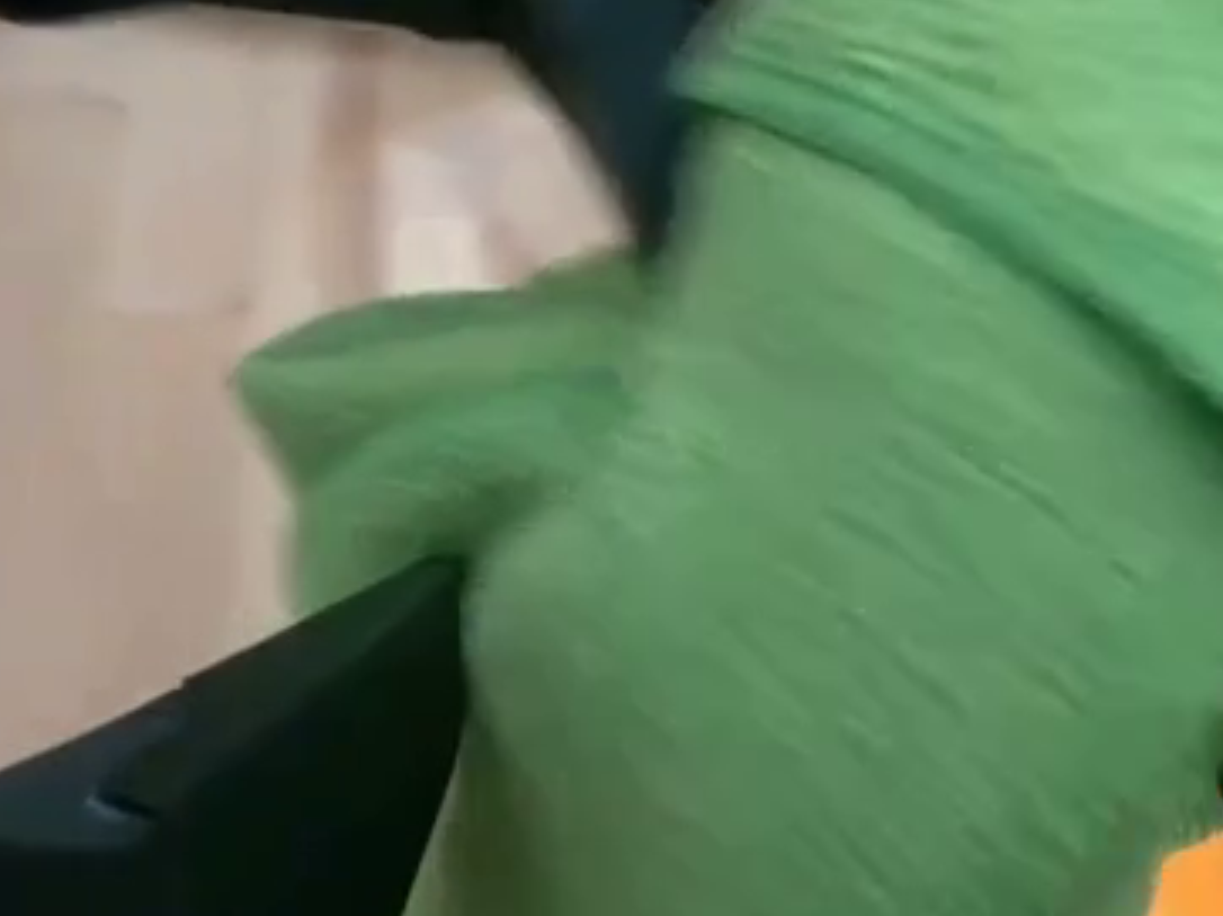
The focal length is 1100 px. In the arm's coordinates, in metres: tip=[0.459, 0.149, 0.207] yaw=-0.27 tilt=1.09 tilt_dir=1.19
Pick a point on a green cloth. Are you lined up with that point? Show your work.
Green cloth: at (1001, 441)
Where the gripper would land if lowered straight down: (839, 596)
Gap right in the picture ≈ -0.002 m
Gap up in the picture ≈ -0.013 m, after correcting for the viewing angle (in raw pixels, the point is above the landing spot)
Picture right, in the arm's axes = (cos(yaw), sin(yaw)) = (cos(-0.27), sin(-0.27)) = (0.964, -0.267)
Picture up, in the arm's axes = (-sin(yaw), cos(yaw)) = (0.267, 0.964)
Move = gap right · picture right + gap up · picture up = -0.002 · (0.964, -0.267) + (-0.013) · (0.267, 0.964) = (-0.005, -0.012) m
New position = tip + move = (0.459, 0.149) + (-0.005, -0.012) = (0.454, 0.137) m
Length of the move = √((-0.005)² + (-0.012)²) = 0.013 m
Lined up (within 0.02 m)? 0.013 < 0.02, so yes
